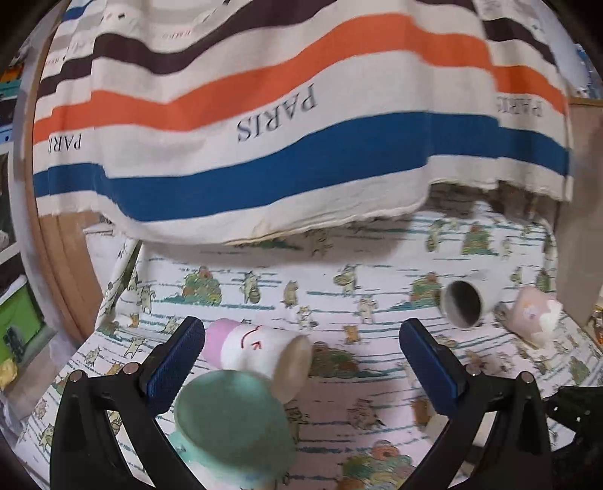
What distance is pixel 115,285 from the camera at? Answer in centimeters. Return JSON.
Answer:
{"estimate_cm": 31}
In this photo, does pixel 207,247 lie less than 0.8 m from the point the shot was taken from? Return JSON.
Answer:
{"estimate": true}
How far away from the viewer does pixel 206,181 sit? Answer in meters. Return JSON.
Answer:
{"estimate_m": 0.28}
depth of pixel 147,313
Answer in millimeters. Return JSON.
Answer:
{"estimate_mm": 354}
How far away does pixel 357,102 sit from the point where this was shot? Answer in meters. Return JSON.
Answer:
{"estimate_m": 0.20}
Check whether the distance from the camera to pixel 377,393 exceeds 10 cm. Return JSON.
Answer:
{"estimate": true}
